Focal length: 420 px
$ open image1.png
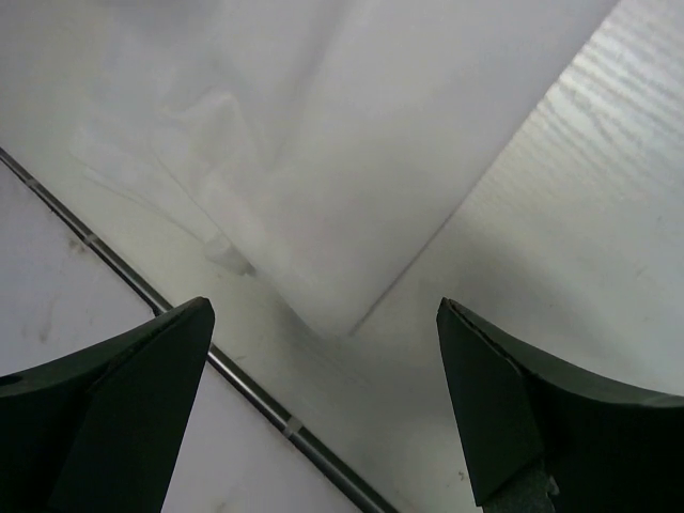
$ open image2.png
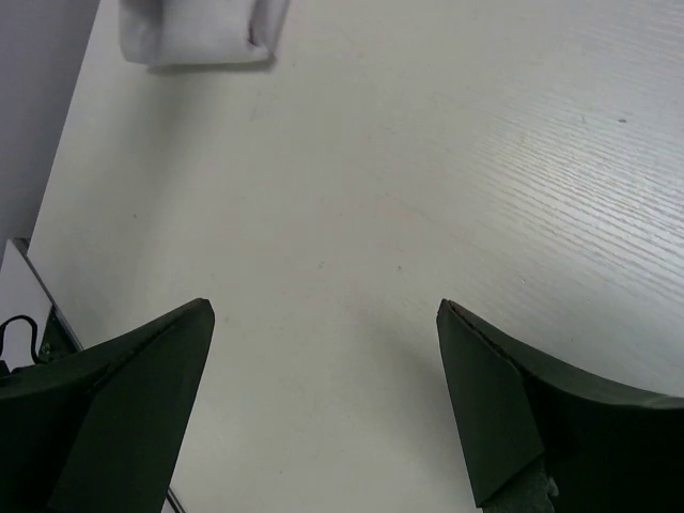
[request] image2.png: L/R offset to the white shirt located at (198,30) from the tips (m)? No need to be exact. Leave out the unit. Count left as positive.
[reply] 0.13
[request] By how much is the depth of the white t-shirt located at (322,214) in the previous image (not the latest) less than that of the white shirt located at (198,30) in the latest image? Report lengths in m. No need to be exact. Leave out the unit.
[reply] 0.19
